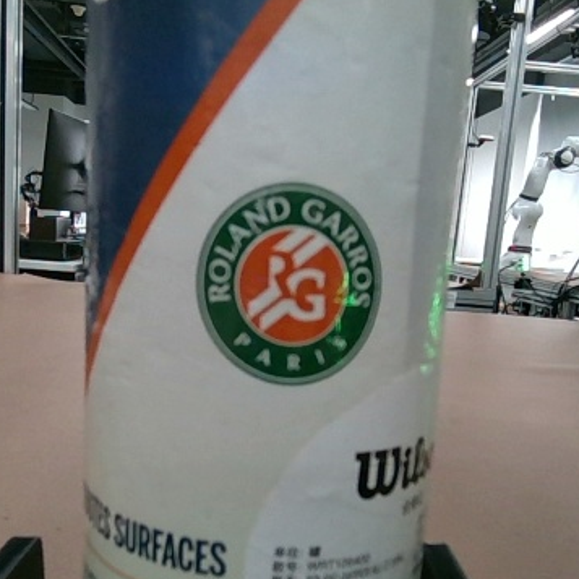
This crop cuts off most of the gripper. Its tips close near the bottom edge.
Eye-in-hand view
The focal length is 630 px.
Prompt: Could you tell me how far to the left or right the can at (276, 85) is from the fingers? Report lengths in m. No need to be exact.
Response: Right: 0.01 m.

